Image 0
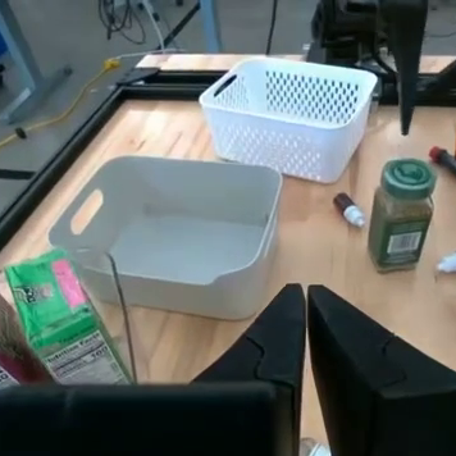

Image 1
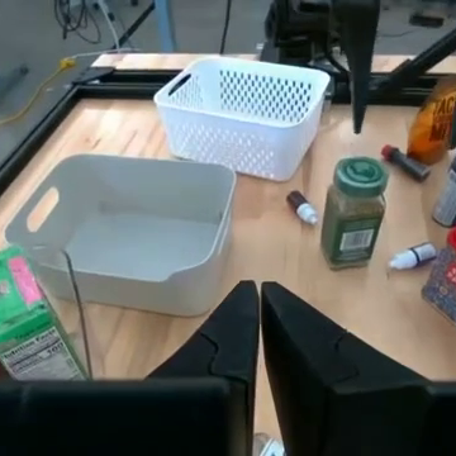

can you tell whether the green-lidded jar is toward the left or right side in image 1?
right
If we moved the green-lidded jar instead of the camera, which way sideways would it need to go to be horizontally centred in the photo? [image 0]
left
